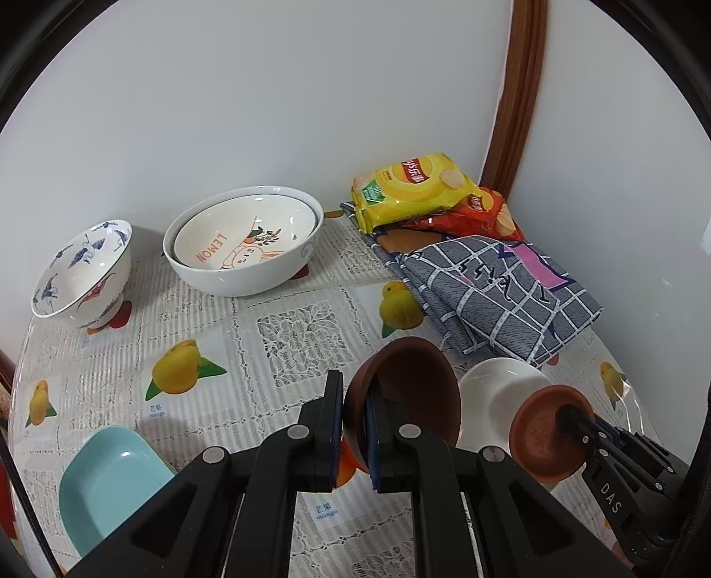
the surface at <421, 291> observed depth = 12 inches
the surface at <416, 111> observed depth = 15 inches
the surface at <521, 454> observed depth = 6 inches
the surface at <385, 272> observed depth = 14 inches
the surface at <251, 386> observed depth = 9 inches
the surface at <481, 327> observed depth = 9 inches
